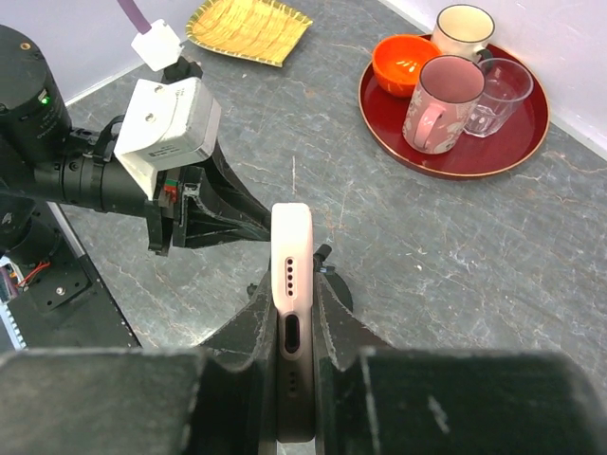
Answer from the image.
Input: Is pixel (575,289) out past 210 millimeters from the camera?
Output: yes
Input: Along the camera's viewing axis, how much farther is pixel (112,46) than pixel (438,136) in mm? A rough figure will do. Leave out the unit.
Output: 183
Input: camera distance: pixel (405,185) less than pixel (377,372)?
Output: no
Input: what is distance of pixel (174,138) to the camera
(in mm) A rough figure will do. Leave out the unit.
Output: 191
